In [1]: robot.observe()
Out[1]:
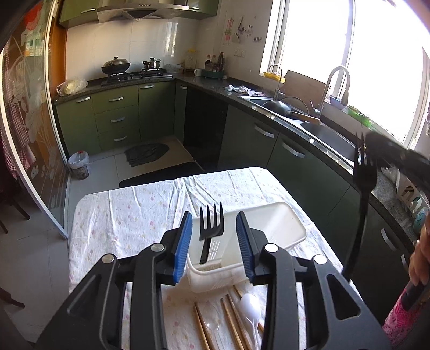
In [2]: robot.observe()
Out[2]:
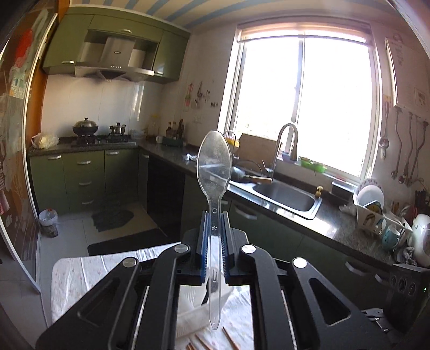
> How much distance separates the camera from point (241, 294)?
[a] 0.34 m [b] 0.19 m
a
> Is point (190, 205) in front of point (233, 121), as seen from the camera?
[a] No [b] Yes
b
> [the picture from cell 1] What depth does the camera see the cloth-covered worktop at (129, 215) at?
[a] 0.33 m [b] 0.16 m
a
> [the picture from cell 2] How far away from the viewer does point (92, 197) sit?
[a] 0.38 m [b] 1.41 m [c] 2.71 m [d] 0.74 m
b
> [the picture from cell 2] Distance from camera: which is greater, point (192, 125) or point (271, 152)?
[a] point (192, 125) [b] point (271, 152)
a
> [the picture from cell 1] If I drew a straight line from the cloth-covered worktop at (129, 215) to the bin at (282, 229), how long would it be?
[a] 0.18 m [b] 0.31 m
b
